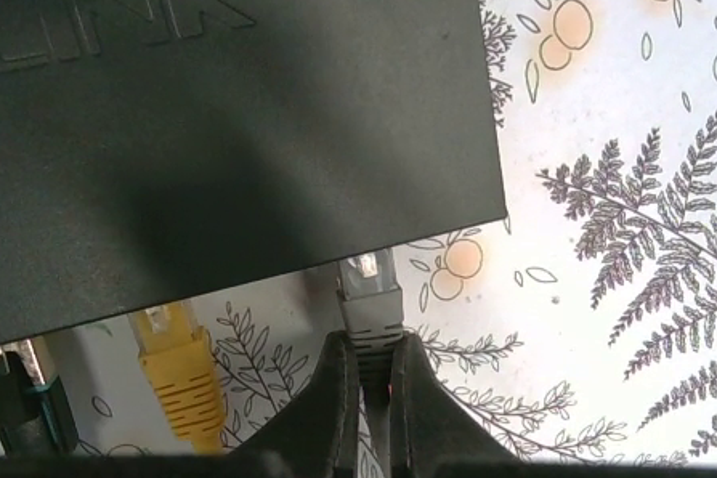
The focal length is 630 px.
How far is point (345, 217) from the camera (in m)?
0.116
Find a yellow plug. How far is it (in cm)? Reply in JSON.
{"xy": [178, 364], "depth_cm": 13.0}
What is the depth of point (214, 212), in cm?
11.0
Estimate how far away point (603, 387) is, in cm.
17.5
